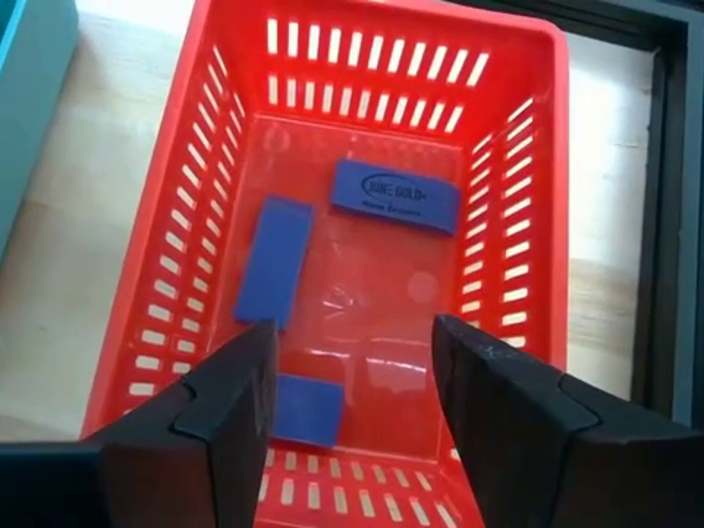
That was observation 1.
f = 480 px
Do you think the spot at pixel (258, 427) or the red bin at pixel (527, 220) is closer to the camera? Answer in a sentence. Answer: From the camera's viewpoint, the closer of the spot at pixel (258, 427) and the red bin at pixel (527, 220) is the spot at pixel (258, 427).
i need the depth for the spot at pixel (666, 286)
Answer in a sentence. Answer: The camera's distance to the spot at pixel (666, 286) comes out to 18.7 cm.
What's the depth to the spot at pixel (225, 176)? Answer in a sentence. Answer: The image puts the spot at pixel (225, 176) at a depth of 17.3 cm.
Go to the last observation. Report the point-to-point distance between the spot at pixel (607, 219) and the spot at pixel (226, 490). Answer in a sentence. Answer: The actual distance between the spot at pixel (607, 219) and the spot at pixel (226, 490) is close to 19.2 cm.
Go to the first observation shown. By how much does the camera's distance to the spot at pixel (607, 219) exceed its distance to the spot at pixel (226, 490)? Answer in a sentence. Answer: The depth of the spot at pixel (607, 219) exceeds that of the spot at pixel (226, 490) by 13.9 cm.
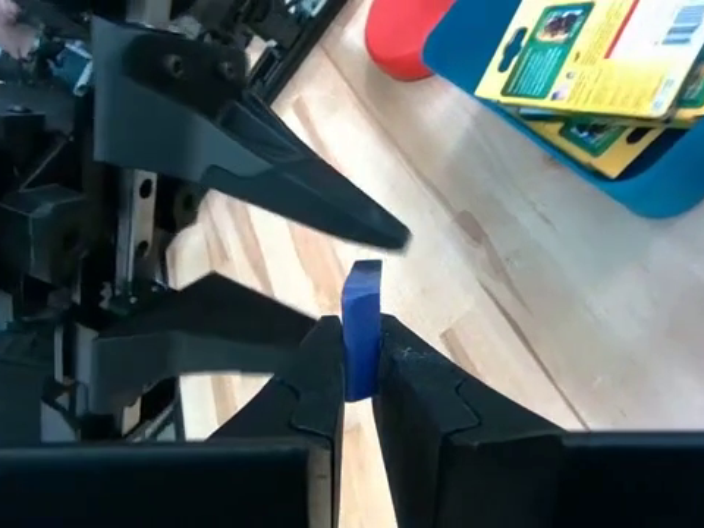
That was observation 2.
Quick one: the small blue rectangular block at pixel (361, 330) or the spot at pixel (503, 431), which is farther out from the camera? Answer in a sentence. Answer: Between the spot at pixel (503, 431) and the small blue rectangular block at pixel (361, 330), the greater distance from the camera belongs to the small blue rectangular block at pixel (361, 330).
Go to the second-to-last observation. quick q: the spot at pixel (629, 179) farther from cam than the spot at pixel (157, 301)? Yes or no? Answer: Yes.
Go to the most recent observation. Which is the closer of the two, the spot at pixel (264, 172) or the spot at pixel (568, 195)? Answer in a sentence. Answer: Looking at the spot at pixel (264, 172) and the spot at pixel (568, 195), what sits nearer the lens is the spot at pixel (264, 172).
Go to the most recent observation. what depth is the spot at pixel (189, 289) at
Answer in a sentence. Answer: The spot at pixel (189, 289) has a depth from the camera of 14.5 cm.
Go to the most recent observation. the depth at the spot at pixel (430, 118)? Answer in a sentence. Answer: The estimated depth of the spot at pixel (430, 118) from the camera is 39.8 cm.
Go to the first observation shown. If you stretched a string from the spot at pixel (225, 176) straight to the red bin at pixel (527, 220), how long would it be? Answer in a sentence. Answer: The straight-line distance between the spot at pixel (225, 176) and the red bin at pixel (527, 220) is 10.4 cm.
